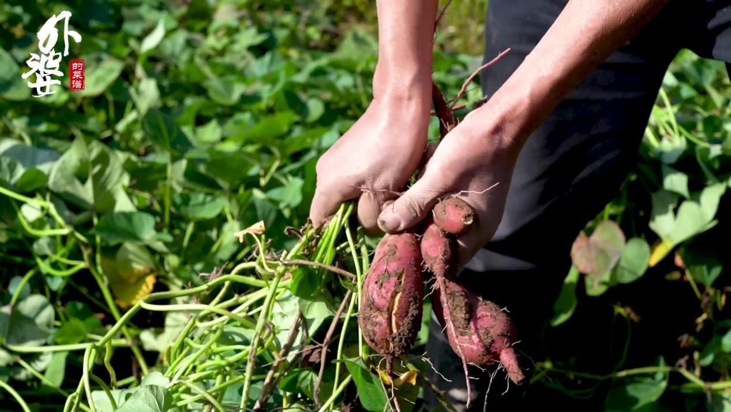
Q: Of the green leaf at 127,227 and the sweet potato at 466,307, which is a longer way from the camera?
A: green leaf
Q: How much does the sweet potato at 466,307 measure along its longest side? Report lengths in inches. Number only.
A: 6.2
Q: how far is the green leaf at 127,227 from the sweet potato at 466,307 in real life
Report lengths in inches. Number only.
A: 20.0
